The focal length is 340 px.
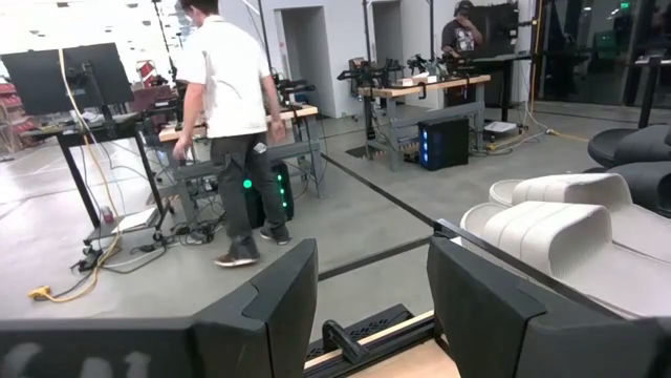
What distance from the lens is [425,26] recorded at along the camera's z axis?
4.547 metres

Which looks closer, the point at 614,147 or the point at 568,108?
the point at 614,147

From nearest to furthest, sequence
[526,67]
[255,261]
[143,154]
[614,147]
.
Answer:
[614,147], [255,261], [143,154], [526,67]

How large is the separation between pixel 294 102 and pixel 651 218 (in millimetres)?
3076

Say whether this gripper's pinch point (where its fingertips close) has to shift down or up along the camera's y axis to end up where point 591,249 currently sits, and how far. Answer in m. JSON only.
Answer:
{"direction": "down", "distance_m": 0.033}

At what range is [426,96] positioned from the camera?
3522mm

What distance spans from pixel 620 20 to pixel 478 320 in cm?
608.9

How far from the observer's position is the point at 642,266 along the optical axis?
0.281 meters

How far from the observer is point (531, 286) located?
0.071 metres

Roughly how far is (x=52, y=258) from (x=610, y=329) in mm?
3673

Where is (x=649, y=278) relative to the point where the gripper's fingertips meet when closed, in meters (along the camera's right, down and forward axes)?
(0.236, 0.049, 0.157)

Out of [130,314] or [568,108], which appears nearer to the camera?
[130,314]

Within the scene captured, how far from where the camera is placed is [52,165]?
196.59 inches

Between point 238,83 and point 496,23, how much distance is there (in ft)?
11.394

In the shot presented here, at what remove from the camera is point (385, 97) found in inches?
139.90

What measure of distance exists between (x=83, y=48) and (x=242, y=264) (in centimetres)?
190.8

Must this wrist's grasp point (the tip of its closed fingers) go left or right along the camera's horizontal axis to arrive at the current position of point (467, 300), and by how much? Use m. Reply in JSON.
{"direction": "right", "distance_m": 0.020}

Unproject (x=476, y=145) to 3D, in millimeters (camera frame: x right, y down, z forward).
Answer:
(1581, -539, 3892)

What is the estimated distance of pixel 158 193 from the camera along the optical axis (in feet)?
9.908

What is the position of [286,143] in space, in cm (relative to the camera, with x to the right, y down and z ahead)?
(-51.6, -48.6, 336.9)

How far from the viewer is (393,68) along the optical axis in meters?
3.653

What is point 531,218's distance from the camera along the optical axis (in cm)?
31.3

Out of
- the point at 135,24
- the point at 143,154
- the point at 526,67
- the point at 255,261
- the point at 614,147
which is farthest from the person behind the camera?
the point at 526,67

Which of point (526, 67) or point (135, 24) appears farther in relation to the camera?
point (526, 67)

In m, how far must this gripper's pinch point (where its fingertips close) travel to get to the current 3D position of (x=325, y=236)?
2.520

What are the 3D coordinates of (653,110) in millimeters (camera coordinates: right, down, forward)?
(3874, -1004, 4137)

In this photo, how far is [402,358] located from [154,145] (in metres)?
3.041
